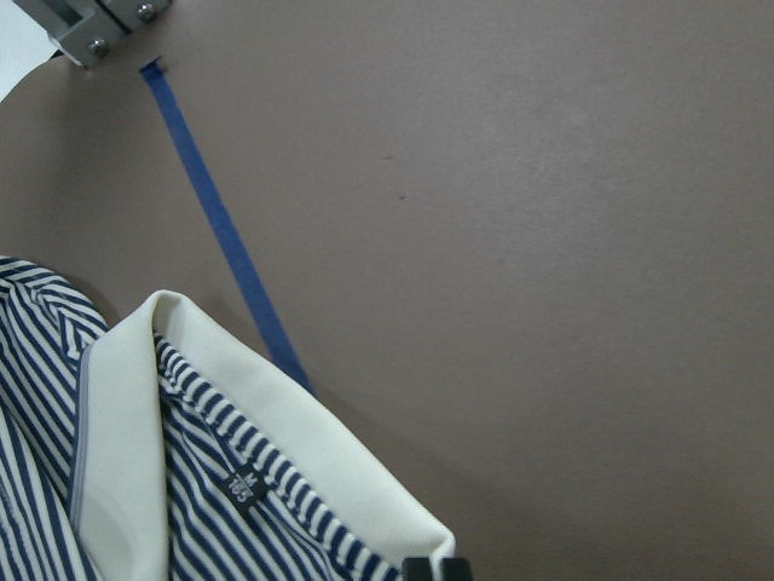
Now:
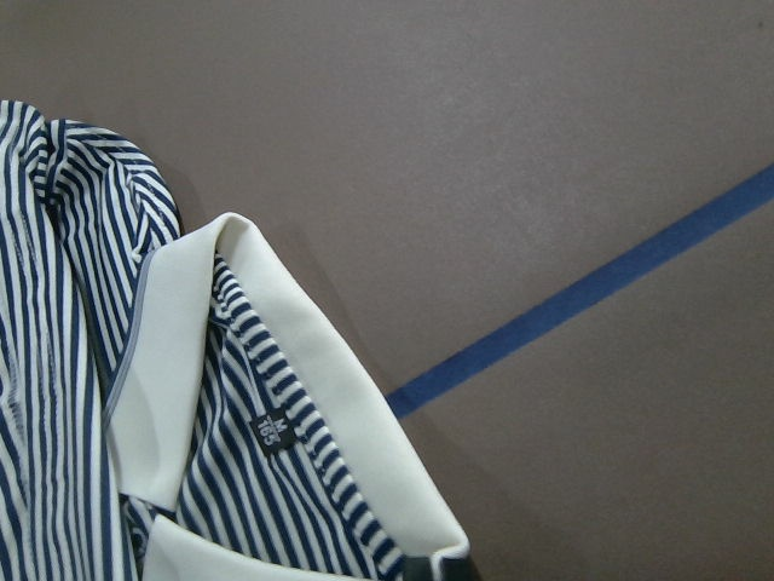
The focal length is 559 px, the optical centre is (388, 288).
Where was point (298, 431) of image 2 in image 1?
moved
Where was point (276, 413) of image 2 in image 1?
moved
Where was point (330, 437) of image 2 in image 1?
moved
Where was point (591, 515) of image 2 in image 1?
out of view
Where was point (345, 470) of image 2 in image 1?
moved
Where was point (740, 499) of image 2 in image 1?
out of view
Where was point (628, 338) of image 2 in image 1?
out of view
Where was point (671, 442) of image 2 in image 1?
out of view
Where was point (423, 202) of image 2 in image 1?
out of view
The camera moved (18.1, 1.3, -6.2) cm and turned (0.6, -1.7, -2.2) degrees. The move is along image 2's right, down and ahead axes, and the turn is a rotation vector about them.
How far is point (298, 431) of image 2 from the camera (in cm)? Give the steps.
Same point in image 1: it moved, so can't triangulate
Estimated depth ≈ 18.7 cm
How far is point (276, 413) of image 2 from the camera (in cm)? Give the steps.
Same point in image 1: it moved, so can't triangulate
Estimated depth ≈ 19.2 cm
